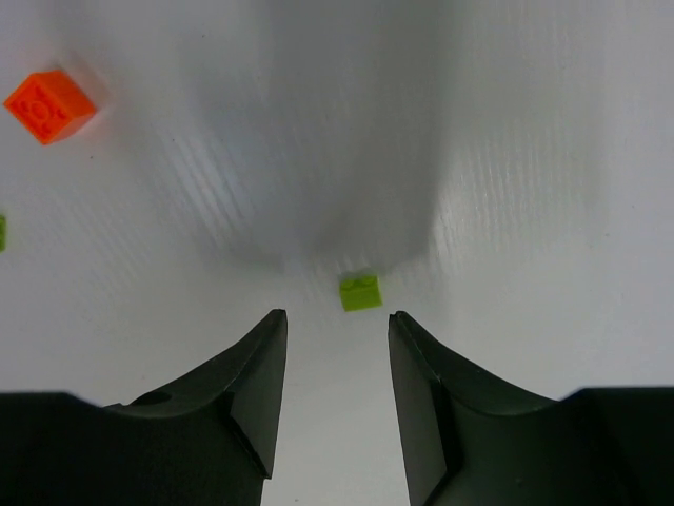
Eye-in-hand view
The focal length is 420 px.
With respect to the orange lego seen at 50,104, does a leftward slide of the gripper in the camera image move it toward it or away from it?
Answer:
toward it
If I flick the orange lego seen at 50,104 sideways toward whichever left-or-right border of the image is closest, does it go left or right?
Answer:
left
